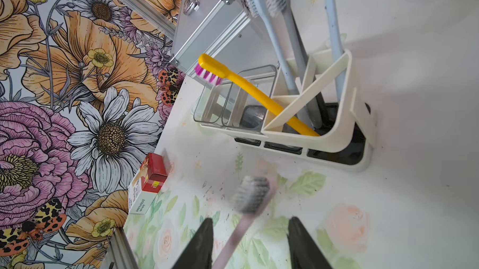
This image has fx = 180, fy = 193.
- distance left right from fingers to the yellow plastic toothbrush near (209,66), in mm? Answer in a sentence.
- The lateral move that lines the hand up with the yellow plastic toothbrush near (209,66) is 33 mm left.
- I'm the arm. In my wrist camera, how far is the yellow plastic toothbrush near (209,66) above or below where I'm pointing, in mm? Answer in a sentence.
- The up/down offset of the yellow plastic toothbrush near (209,66) from the tool axis, in the gripper's own frame, is 62 mm up.
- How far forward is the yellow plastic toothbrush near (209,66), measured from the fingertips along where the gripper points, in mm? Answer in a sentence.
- Measured along the approach axis, the fingertips are short of the yellow plastic toothbrush near (209,66) by 81 mm.
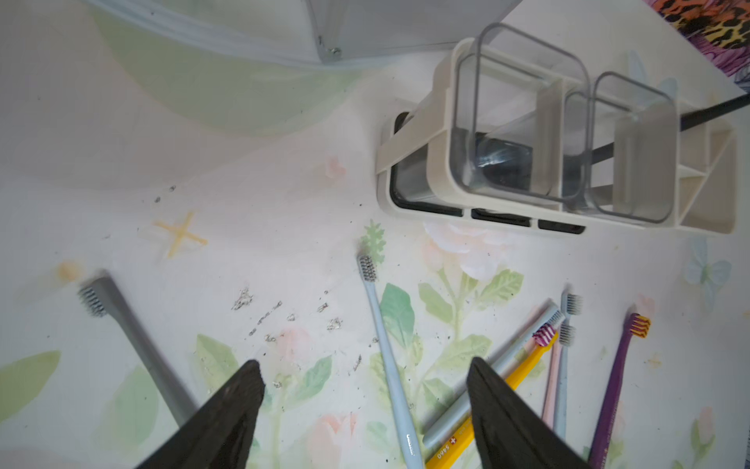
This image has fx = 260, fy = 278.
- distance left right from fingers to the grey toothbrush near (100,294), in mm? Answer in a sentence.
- The lateral move that lines the hand up with the grey toothbrush near (100,294) is 169 mm left.
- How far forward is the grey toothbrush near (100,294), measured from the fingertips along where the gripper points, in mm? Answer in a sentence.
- Measured along the approach axis, the fingertips are short of the grey toothbrush near (100,294) by 68 mm.
